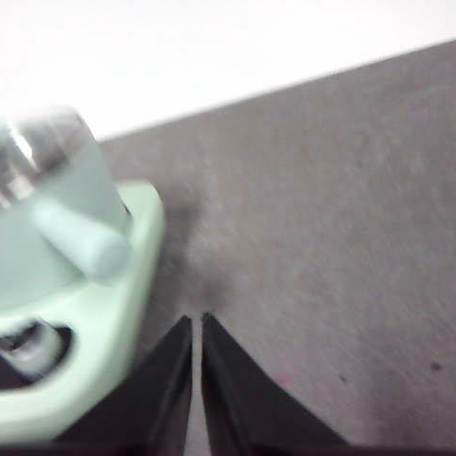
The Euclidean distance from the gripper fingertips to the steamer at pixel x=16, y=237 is 21.1 cm.
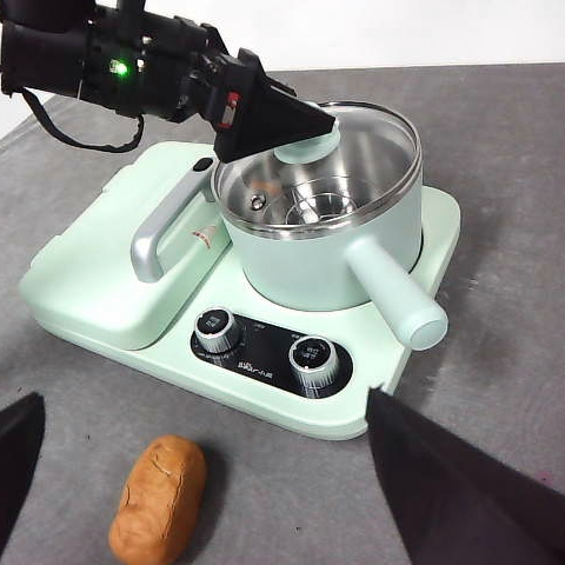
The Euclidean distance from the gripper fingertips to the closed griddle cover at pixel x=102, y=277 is 37.5 cm.
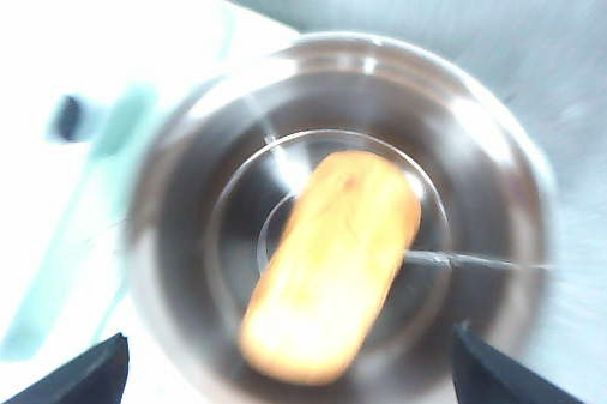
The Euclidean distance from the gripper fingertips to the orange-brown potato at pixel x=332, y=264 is 7.5 cm.
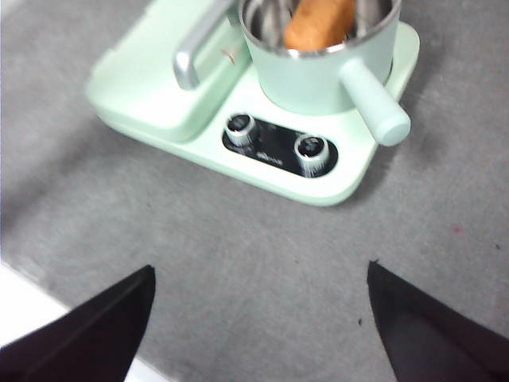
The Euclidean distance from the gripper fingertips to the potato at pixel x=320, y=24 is 29.5 cm.
